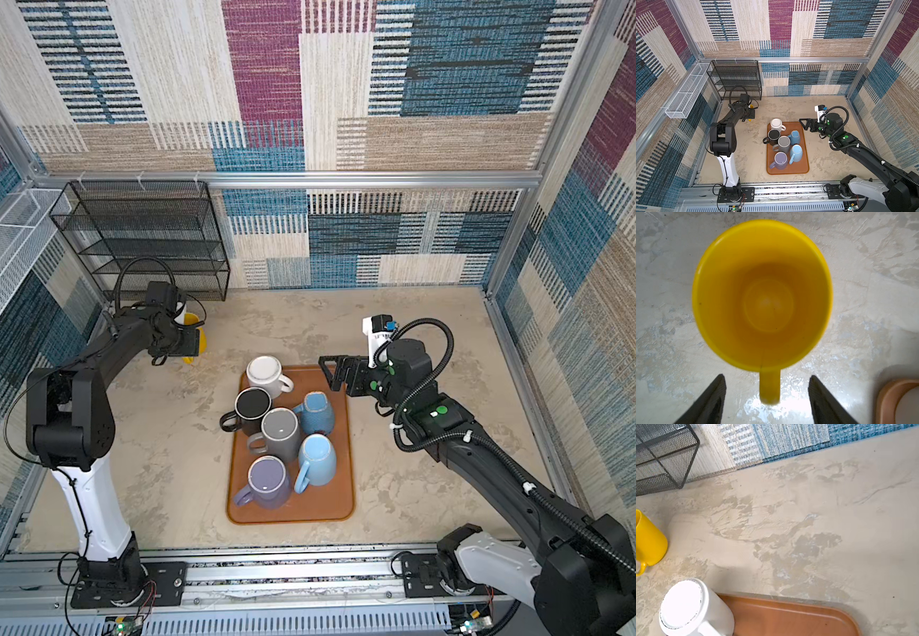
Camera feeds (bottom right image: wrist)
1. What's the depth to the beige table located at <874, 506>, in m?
~0.410 metres
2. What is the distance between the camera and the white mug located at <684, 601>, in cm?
~30.1 centimetres
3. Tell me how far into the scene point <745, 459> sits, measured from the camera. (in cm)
~59.8 centimetres
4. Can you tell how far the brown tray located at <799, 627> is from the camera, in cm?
~32.6 centimetres
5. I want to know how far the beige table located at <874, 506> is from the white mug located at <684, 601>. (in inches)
~11.3 inches
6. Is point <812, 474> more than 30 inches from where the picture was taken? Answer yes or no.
No
